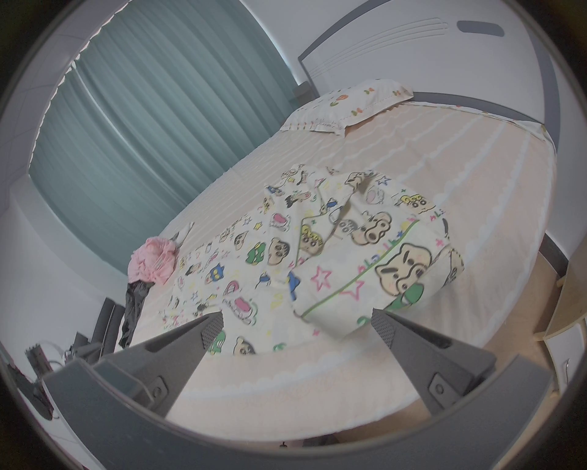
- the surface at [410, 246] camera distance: 0.131 m
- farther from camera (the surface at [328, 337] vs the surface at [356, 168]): The surface at [356, 168]
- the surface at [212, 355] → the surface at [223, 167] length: 1.628 m
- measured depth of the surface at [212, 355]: 0.193 m
